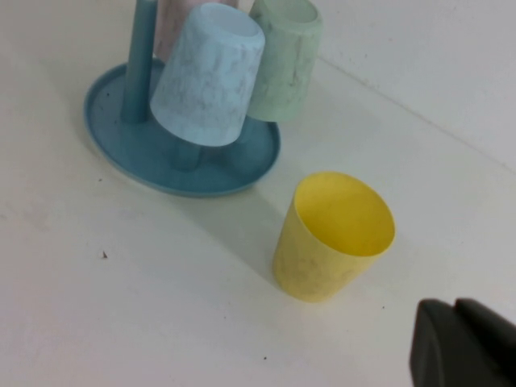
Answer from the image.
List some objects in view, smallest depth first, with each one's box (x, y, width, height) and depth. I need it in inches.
1. light blue cup: [151, 3, 114, 144]; 14.1 in
2. green cup: [248, 0, 74, 122]; 14.9 in
3. yellow cup: [273, 172, 122, 130]; 15.6 in
4. pink cup: [154, 0, 84, 63]; 16.4 in
5. blue cup rack: [84, 0, 197, 198]; 18.0 in

